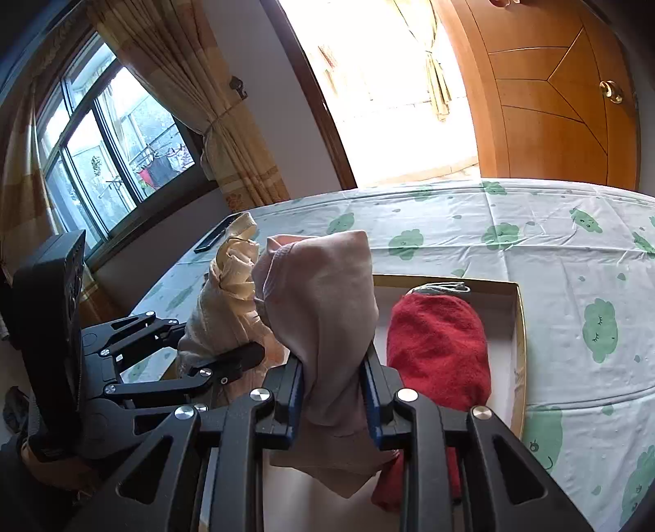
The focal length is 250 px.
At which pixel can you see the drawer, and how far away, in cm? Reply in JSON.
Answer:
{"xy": [517, 323], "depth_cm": 14.1}

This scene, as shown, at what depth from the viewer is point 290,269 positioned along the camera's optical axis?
0.09 meters

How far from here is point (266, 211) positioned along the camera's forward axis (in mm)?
521

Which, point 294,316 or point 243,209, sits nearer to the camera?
point 294,316

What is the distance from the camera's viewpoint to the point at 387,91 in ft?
4.61

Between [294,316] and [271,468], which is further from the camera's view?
[271,468]

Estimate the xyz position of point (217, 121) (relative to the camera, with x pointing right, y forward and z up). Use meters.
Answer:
(-0.396, 0.689, 0.561)

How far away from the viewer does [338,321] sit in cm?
8.4

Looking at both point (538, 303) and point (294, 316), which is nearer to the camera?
point (294, 316)

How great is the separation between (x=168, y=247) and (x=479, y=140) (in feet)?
5.07

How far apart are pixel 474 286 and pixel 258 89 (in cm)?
97.4

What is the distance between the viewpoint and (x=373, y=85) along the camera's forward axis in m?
1.38

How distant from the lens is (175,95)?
0.59 metres

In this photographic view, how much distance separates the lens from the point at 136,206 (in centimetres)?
97.0

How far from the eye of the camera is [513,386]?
12.0 centimetres

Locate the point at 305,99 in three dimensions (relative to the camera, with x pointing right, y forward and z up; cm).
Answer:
(-9.8, 76.7, 68.2)

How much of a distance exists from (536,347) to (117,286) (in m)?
1.89

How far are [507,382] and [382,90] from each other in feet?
6.33
